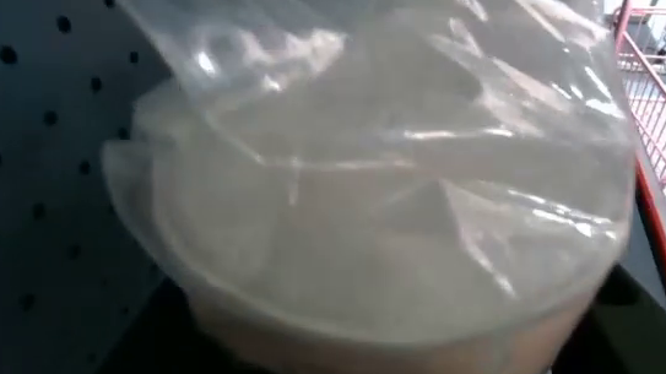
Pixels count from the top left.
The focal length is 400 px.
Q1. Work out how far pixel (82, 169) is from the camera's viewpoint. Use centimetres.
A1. 20.2

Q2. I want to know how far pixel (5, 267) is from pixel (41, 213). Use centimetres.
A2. 2.5

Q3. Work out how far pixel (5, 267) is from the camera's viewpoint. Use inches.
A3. 6.7

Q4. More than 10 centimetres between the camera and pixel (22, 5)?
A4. Yes.

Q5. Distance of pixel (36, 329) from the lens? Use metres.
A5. 0.184

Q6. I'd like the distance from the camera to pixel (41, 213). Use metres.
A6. 0.183

